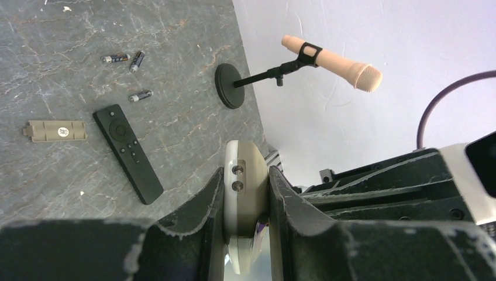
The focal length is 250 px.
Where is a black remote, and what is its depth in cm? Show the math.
Pixel: (109, 117)
Edges: (104, 108), (155, 199)
Size in the image = sqrt((155 - 104)^2 + (199 - 108)^2) = 104 px
Physical size: about 14.9 cm
Depth = focal length * physical size / size in the image = 250 * 14.9 / 104 = 35.8 cm
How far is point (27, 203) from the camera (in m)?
0.256
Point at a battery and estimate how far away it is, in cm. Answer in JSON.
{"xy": [140, 55], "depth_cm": 39.8}
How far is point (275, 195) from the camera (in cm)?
10.1
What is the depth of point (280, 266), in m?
0.082
